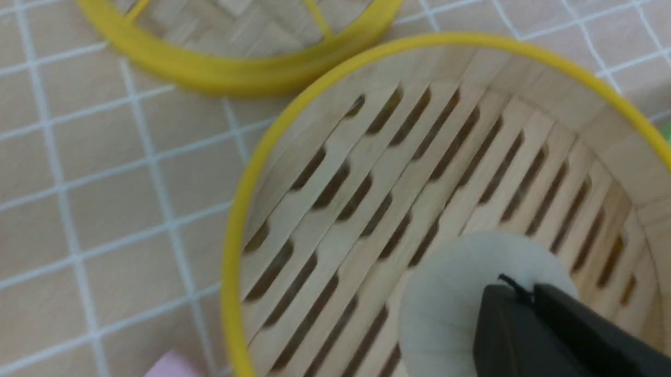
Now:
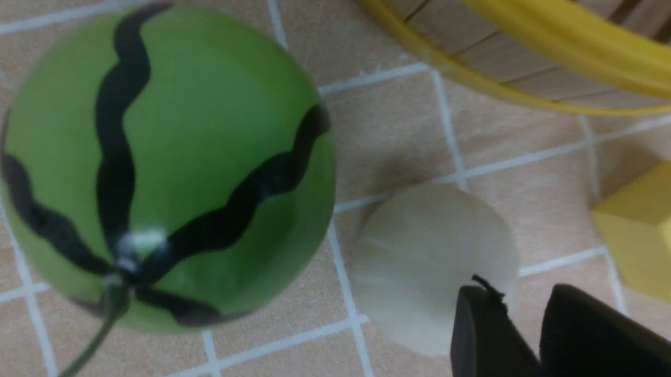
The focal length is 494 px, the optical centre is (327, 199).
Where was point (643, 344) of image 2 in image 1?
on the gripper
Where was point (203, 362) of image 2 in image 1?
out of view
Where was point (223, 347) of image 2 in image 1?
out of view
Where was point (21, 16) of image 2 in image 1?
out of view
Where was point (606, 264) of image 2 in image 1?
out of view
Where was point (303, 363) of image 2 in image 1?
out of view
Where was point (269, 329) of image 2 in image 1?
out of view
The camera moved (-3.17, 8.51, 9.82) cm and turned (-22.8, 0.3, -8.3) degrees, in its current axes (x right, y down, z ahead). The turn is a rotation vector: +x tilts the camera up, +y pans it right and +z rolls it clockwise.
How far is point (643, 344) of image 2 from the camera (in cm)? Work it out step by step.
In image 1: it moves with the camera, so can't triangulate
Depth ≈ 9.3 cm
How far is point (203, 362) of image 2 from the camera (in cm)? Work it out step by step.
In image 1: out of view, so can't triangulate
Depth ≈ 16.1 cm
